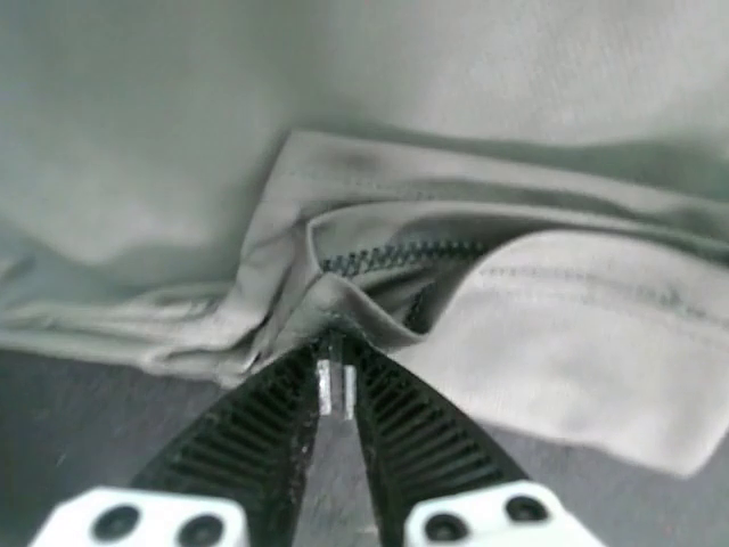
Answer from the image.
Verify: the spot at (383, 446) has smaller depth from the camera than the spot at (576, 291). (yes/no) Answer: Yes.
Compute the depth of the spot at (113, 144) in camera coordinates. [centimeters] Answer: 12.8 cm.
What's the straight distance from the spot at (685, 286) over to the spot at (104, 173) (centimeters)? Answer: 15.4 cm.
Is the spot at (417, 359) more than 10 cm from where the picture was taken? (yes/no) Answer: Yes.
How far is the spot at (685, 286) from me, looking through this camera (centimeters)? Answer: 13.6 cm.
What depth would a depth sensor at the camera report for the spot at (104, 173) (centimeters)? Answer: 13.2 cm.
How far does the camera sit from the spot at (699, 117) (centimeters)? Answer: 11.9 cm.
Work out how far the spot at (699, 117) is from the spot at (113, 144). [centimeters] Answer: 14.1 cm.
